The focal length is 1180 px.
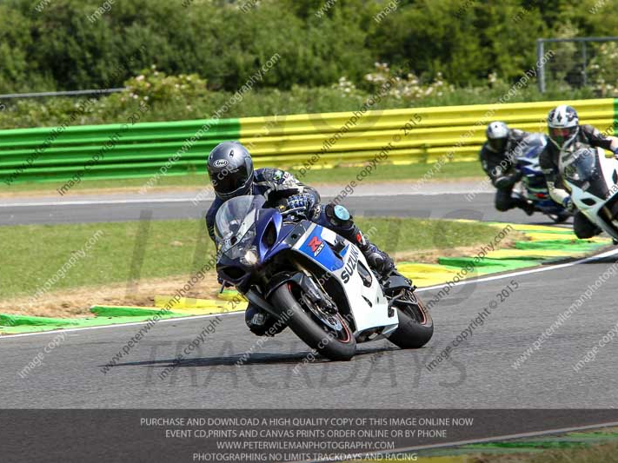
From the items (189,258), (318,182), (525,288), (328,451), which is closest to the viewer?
(328,451)

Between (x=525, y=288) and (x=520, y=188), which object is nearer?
(x=525, y=288)

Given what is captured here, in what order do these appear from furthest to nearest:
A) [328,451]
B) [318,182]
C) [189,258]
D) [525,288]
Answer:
1. [318,182]
2. [189,258]
3. [525,288]
4. [328,451]

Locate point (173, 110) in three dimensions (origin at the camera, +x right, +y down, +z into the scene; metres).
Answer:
(-3.14, -2.79, 27.18)

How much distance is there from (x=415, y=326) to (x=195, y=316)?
3126 mm

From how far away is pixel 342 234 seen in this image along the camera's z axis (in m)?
7.72

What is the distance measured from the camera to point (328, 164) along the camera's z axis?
77.3 ft

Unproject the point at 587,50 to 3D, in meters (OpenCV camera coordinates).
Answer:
(6.55, -4.26, 27.68)

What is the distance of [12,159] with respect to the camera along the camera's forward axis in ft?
76.2

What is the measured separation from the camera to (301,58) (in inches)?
1758

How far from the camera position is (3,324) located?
425 inches

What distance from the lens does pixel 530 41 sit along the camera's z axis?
47.6 m

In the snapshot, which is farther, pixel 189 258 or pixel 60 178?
pixel 60 178

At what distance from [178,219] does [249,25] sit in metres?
30.8

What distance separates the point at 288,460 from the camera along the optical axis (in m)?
5.21

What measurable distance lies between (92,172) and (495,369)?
17171 millimetres

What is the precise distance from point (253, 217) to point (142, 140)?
16455 millimetres

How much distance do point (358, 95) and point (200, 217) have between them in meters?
13.0

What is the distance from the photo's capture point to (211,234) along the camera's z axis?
762cm

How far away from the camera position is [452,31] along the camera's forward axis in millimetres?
47042

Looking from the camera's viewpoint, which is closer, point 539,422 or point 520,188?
point 539,422

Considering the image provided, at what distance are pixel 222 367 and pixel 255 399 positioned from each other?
3.81 ft

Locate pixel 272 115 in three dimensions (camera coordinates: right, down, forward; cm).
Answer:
(-74, -234, 2381)
